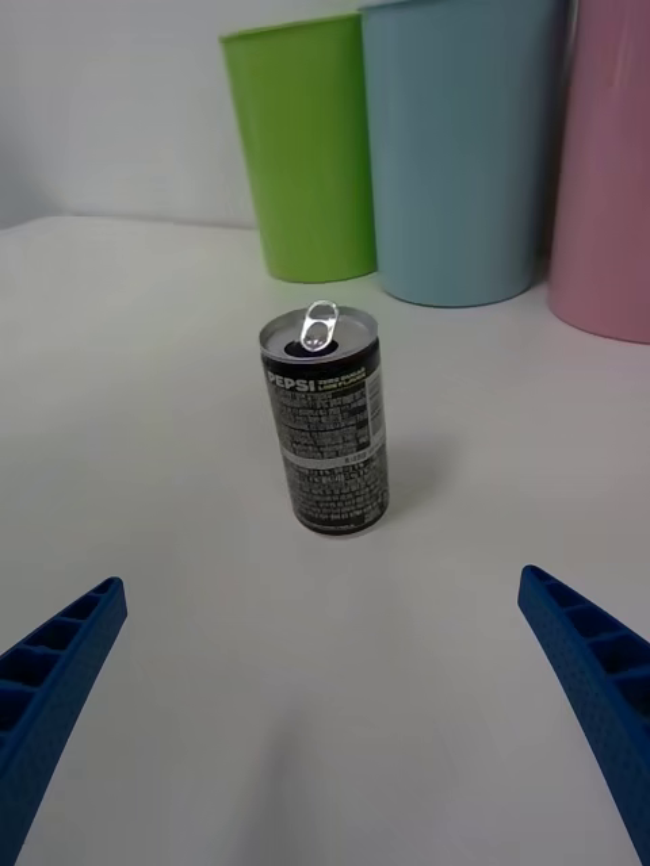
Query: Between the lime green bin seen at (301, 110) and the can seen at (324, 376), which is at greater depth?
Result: The lime green bin.
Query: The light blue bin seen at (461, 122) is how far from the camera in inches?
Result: 15.0 in.
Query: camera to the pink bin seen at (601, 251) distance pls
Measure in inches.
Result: 14.6 in.
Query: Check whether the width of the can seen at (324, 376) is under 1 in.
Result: No.
